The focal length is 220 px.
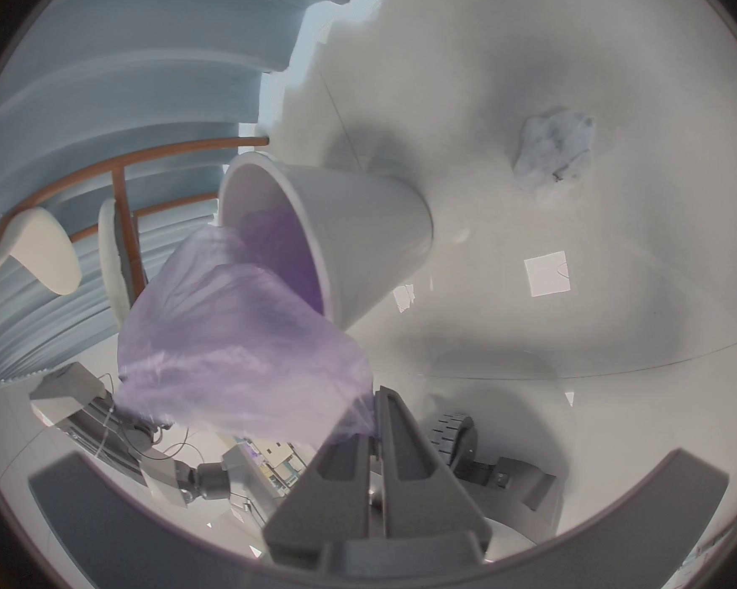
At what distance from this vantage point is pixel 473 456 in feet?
1.30

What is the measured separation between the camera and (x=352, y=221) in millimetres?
171

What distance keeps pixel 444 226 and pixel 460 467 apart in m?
0.46

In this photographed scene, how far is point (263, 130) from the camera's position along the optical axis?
1.642 ft

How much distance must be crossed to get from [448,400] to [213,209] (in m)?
1.17

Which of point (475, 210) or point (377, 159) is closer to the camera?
point (475, 210)

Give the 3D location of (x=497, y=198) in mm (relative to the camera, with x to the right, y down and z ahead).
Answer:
(170, -126, 246)

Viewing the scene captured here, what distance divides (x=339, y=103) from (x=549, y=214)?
40.8 cm

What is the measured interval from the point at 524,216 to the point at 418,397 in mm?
437

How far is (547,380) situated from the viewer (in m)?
0.28

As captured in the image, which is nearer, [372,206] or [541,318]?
[372,206]

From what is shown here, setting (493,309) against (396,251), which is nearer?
(396,251)

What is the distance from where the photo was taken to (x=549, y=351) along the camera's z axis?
265mm

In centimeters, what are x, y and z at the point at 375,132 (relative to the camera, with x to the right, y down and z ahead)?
(1.0, -27.3, 31.6)

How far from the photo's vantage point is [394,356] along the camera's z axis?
47.9cm

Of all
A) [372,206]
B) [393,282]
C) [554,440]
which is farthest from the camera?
[554,440]

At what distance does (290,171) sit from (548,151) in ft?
0.82

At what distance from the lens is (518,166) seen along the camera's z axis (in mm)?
201

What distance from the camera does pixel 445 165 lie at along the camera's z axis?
0.27 m

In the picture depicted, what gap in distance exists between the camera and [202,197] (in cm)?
67.2

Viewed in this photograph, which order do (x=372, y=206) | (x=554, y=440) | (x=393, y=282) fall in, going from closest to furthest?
(x=372, y=206) → (x=393, y=282) → (x=554, y=440)

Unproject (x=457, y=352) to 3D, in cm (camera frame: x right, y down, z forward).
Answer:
(16.0, 10.6, 37.3)

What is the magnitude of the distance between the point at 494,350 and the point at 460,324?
0.240 feet
